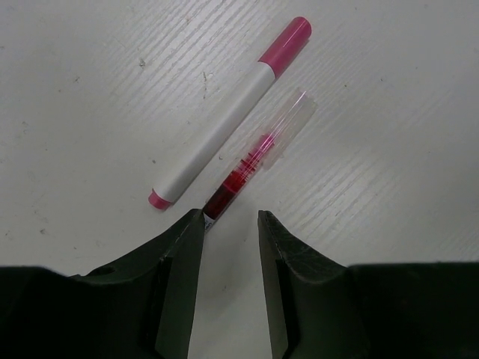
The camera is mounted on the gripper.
Input: Lateral offset, tool tip to the pink cap at x=287, y=46, in metres? Format: JSON Use signs: + is left.
Output: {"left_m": -0.029}
Input: How far off is the pink cap at x=287, y=46 from whoever took this picture, in metres? Format: JSON
Output: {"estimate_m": 0.148}
